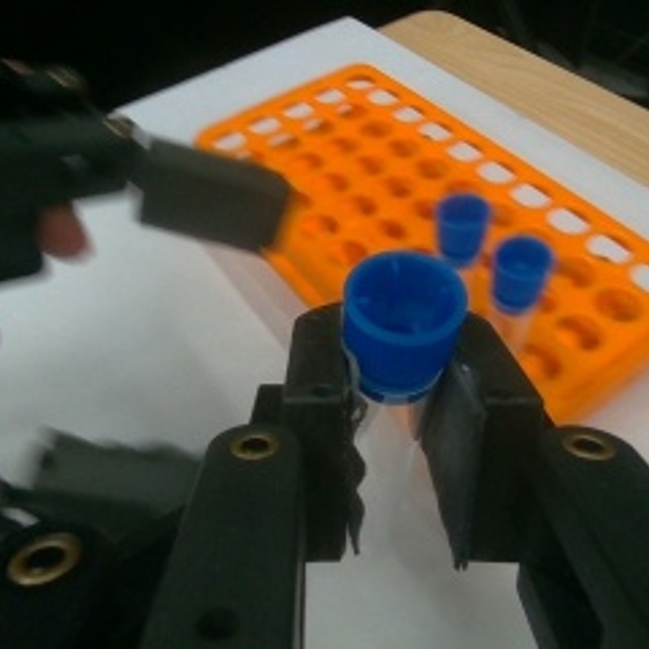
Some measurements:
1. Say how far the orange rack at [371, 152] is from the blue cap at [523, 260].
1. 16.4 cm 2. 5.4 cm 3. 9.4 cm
1
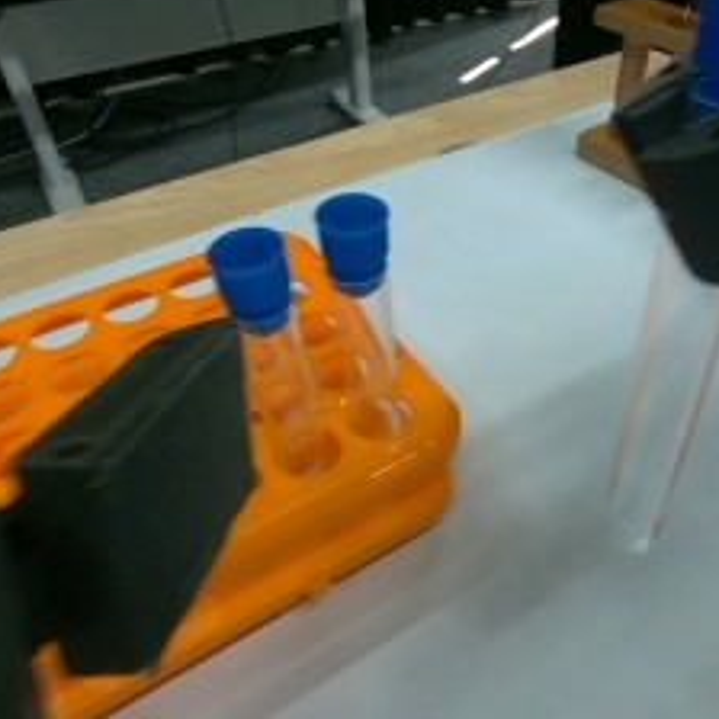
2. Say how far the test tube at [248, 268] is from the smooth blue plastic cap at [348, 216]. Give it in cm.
2.6 cm
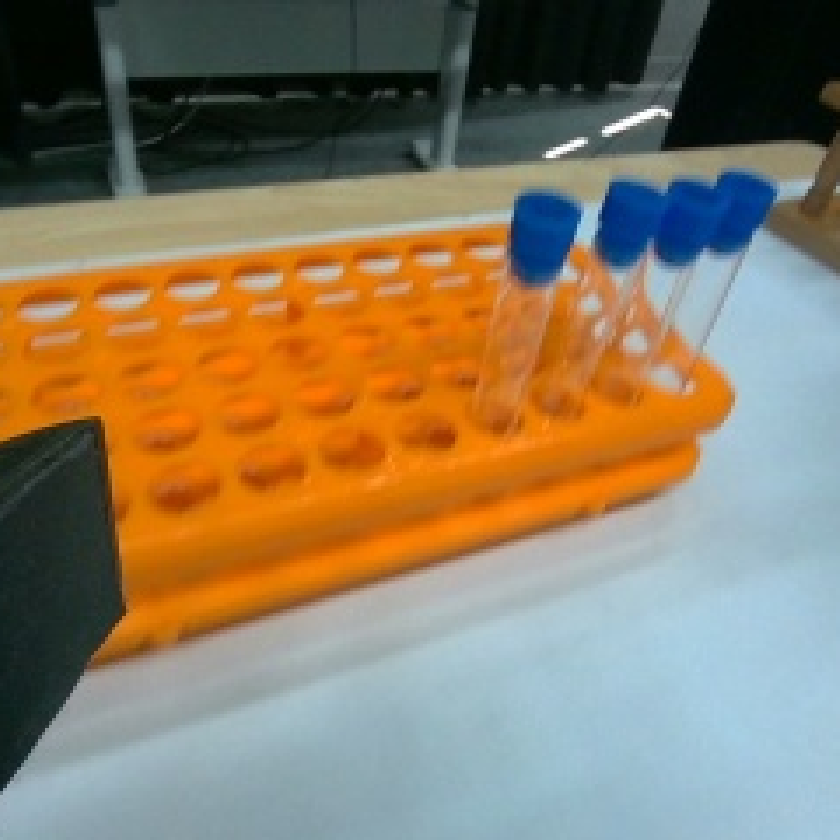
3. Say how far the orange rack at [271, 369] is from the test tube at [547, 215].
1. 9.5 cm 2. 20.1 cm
1
